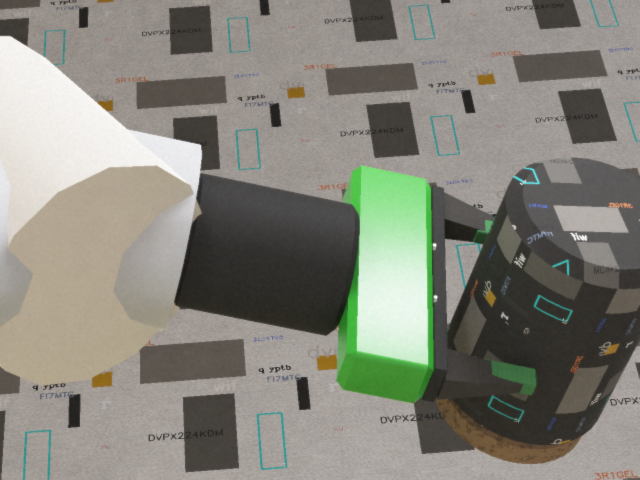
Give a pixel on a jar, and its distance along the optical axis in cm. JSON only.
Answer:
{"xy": [551, 307], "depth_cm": 83.0}

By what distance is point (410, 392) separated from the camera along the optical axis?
2.734ft

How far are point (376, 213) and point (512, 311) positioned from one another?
85mm

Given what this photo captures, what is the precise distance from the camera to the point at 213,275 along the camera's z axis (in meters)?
0.836

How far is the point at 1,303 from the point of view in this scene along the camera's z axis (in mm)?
777

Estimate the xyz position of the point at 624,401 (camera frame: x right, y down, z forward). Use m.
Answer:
(0.344, 0.182, 2.177)

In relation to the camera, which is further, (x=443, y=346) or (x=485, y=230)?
(x=485, y=230)

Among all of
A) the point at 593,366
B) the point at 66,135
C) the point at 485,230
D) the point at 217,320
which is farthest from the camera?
the point at 217,320

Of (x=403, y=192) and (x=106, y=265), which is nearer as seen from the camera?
(x=106, y=265)

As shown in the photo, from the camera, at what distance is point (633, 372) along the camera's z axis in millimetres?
2211

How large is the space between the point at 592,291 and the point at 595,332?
0.026 m

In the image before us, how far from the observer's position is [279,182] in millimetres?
2484

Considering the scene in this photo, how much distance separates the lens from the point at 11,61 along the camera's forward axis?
84.9cm

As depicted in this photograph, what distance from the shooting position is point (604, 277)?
81.7 cm

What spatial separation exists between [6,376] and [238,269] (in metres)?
1.443

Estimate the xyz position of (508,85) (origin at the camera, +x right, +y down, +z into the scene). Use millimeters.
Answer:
(257, -210, 2626)

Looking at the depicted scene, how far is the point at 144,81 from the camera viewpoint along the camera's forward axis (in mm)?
2656

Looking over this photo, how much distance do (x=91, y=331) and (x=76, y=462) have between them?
4.355 feet
